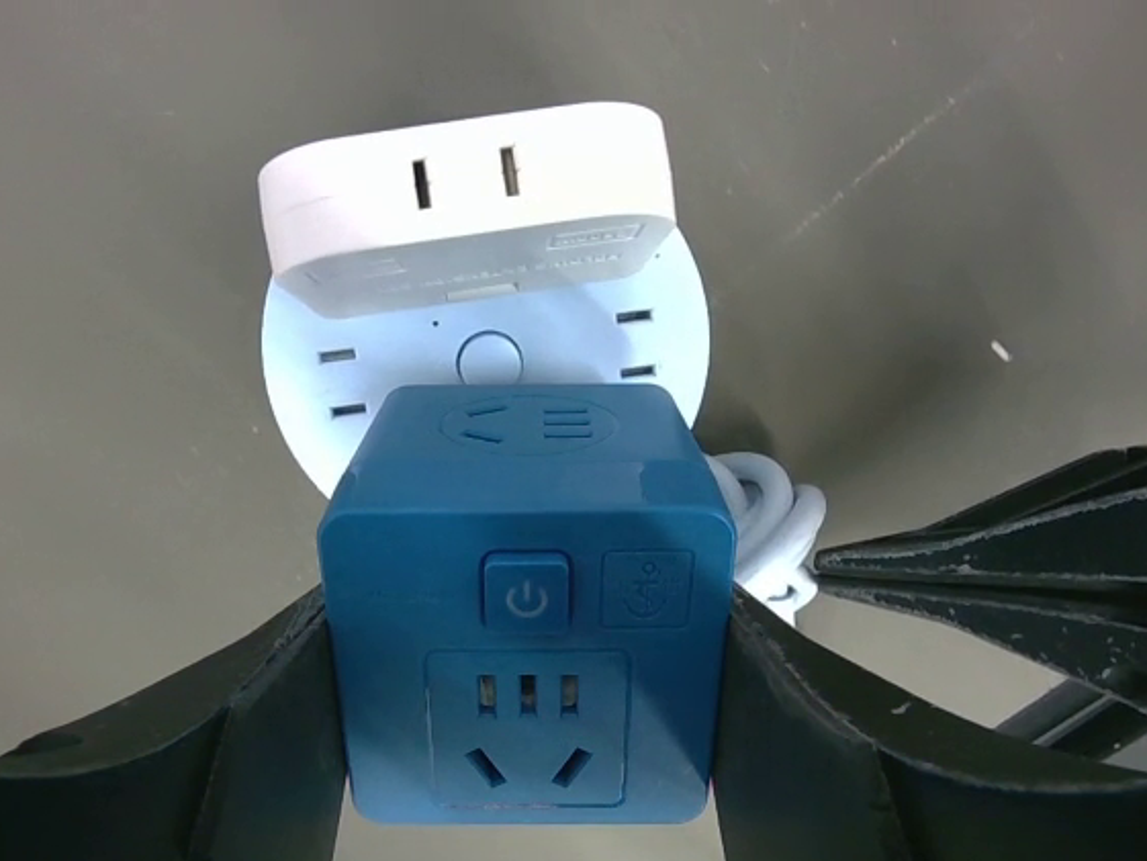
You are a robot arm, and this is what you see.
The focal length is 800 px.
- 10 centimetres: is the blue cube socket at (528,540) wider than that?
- Nope
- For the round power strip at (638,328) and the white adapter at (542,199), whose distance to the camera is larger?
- The round power strip
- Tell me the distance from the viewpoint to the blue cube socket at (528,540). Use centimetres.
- 11.1 centimetres
